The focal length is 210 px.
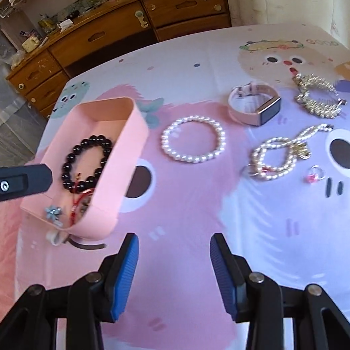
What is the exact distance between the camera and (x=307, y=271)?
0.138 meters

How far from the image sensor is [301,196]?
0.170m

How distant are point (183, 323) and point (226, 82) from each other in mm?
301

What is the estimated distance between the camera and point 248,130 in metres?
0.222

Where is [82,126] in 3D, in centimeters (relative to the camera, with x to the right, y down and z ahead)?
(-14.8, -7.9, 29.7)

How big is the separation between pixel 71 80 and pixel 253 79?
44.0 cm

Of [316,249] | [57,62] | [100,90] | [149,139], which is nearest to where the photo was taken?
[316,249]

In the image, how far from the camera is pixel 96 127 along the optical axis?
11.90 inches

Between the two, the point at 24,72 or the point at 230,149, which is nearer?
the point at 230,149

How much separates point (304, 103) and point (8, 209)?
781mm

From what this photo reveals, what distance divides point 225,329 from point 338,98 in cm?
31.5

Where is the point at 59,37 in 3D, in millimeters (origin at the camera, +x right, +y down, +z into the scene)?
(-530, -645, 673)

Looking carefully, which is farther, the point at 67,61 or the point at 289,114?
the point at 67,61

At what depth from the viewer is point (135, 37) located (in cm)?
75.9

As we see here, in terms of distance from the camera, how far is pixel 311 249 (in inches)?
5.72

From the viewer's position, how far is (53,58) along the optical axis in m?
0.760

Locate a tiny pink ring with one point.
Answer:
[315, 173]

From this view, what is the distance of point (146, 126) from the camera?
257mm
